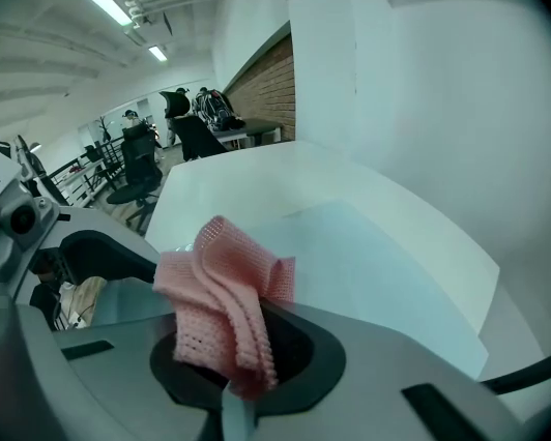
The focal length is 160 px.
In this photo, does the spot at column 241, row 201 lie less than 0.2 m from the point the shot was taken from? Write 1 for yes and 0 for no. 0
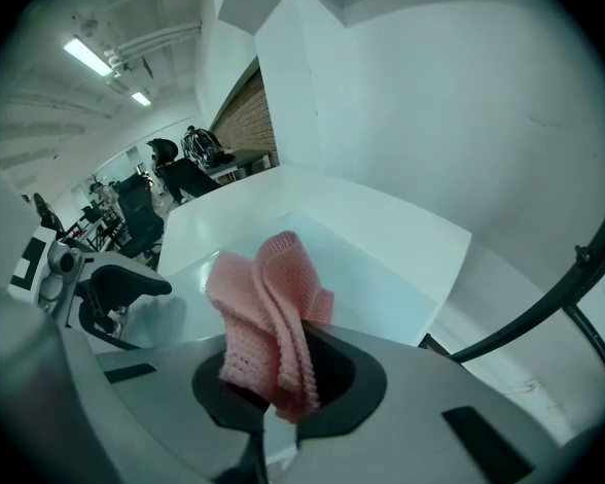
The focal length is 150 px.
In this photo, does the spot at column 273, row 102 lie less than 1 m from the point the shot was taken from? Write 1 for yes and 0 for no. 1
